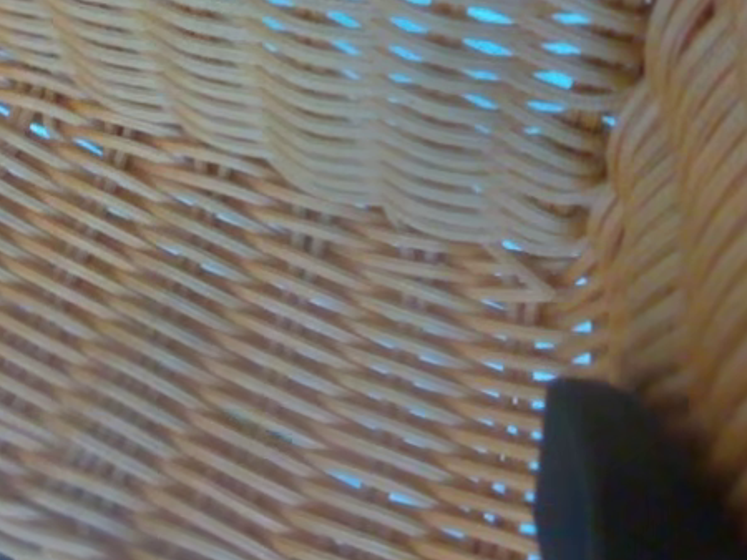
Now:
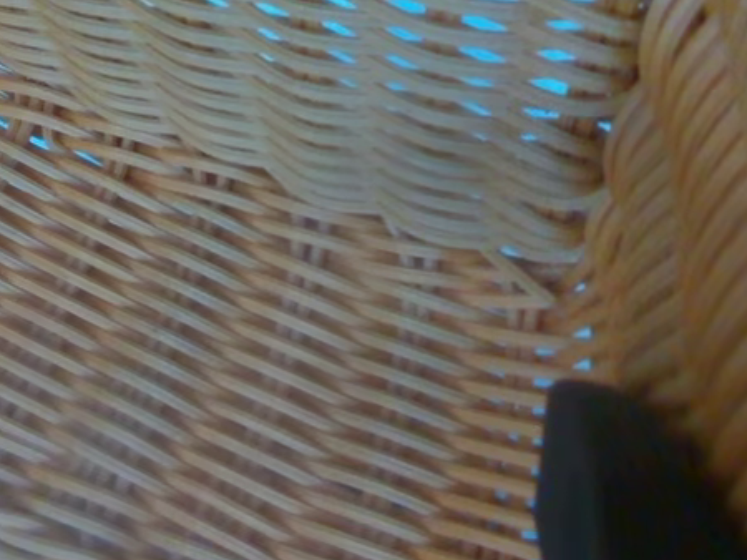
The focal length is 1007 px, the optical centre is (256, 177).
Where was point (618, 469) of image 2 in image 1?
on the gripper
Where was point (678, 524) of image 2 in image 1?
on the gripper
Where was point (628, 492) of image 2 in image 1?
on the gripper
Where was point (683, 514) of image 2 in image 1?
on the gripper
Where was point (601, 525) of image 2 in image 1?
on the gripper
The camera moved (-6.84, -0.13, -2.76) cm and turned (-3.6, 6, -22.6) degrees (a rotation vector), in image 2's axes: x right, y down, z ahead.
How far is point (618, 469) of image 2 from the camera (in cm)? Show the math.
Same point in image 1: it moves with the camera, so can't triangulate
Estimated depth ~ 9.8 cm
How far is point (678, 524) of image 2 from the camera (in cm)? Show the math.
Same point in image 1: it moves with the camera, so can't triangulate
Estimated depth ~ 8.8 cm
